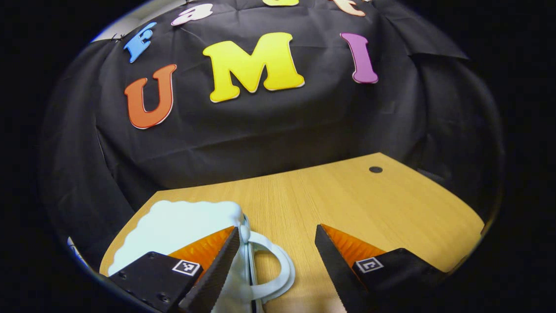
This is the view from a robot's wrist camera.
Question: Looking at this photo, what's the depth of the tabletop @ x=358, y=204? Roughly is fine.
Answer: 33cm

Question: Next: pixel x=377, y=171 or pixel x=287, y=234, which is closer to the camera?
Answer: pixel x=287, y=234

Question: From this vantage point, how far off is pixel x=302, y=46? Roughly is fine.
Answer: 45cm

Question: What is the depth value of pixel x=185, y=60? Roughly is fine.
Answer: 42cm

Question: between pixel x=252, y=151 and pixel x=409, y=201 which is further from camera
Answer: pixel x=252, y=151

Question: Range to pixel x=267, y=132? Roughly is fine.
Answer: 54cm

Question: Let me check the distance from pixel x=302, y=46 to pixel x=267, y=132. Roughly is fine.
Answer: 41cm

